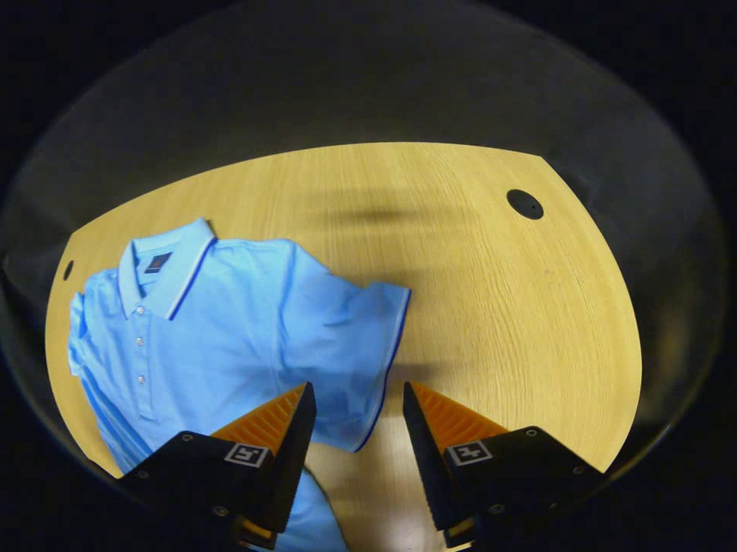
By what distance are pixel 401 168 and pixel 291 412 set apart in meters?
0.298

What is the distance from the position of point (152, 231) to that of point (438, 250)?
0.368 m

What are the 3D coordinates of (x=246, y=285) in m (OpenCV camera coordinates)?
(-0.104, 0.009, 0.192)

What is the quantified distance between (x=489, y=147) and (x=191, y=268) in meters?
0.455

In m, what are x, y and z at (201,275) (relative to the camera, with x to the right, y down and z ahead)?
(-0.161, -0.001, 0.198)

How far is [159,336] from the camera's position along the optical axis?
0.168 meters

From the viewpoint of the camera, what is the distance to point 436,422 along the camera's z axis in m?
0.093

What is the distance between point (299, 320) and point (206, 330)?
3.35 inches

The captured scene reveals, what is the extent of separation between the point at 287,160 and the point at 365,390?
1.052 feet

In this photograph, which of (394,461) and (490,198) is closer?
(394,461)

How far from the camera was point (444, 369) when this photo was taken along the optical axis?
16.7 cm

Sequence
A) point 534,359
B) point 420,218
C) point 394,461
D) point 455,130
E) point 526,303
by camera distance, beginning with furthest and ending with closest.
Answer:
1. point 455,130
2. point 420,218
3. point 526,303
4. point 534,359
5. point 394,461

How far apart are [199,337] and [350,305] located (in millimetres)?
137

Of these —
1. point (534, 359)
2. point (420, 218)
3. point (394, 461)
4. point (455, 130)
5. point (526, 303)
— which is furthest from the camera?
point (455, 130)

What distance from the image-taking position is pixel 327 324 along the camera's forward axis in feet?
0.605

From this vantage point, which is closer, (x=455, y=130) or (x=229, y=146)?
(x=229, y=146)

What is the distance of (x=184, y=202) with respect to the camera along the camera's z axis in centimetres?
26.2

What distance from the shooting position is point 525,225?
23.7 centimetres

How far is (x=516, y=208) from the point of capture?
24.8 cm

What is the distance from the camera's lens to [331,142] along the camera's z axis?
0.968ft

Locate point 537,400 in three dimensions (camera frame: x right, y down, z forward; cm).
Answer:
(14.7, 11.9, 14.8)

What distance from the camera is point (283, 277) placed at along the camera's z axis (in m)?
0.195

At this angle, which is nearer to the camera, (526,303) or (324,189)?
(526,303)
